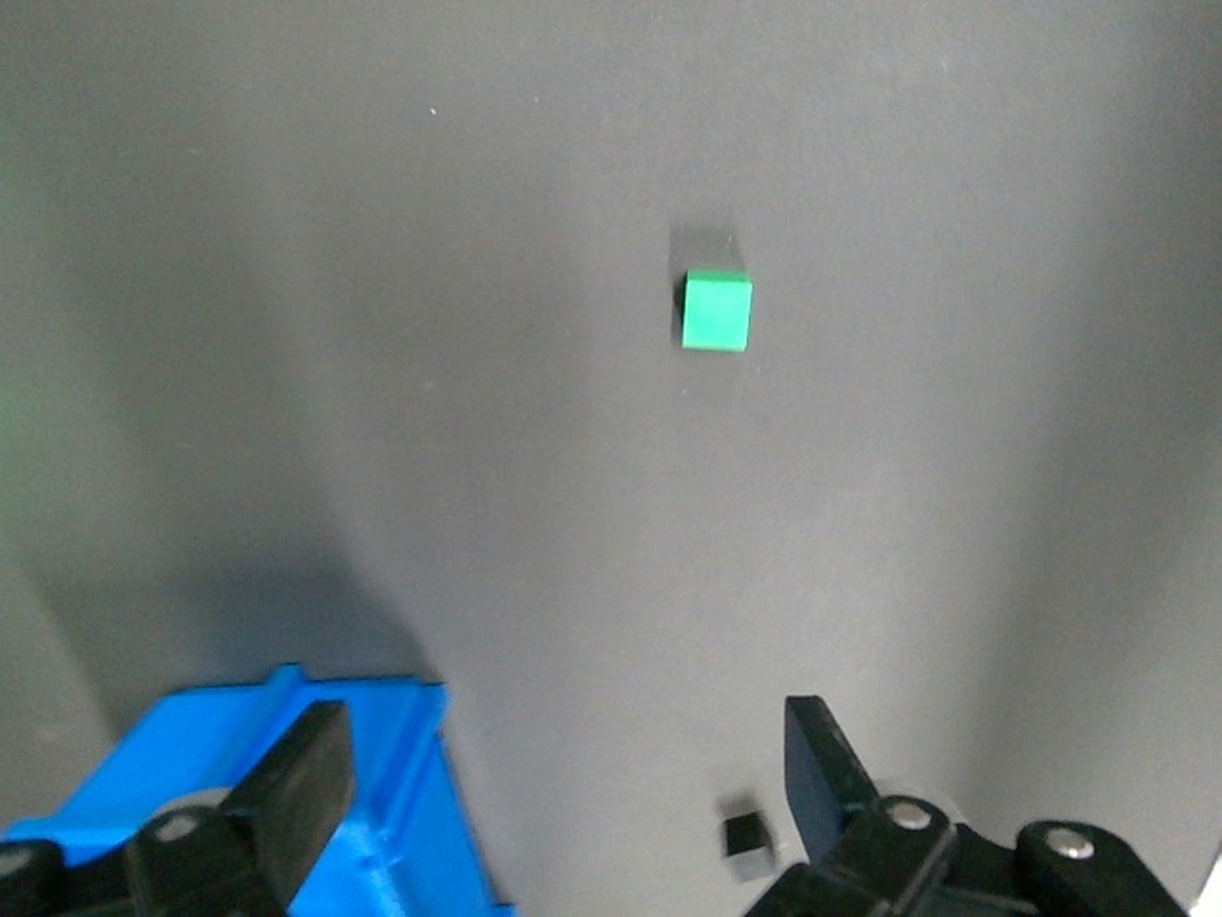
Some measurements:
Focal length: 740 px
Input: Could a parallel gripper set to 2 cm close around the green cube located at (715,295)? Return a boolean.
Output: False
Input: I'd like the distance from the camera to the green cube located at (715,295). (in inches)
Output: 16.3
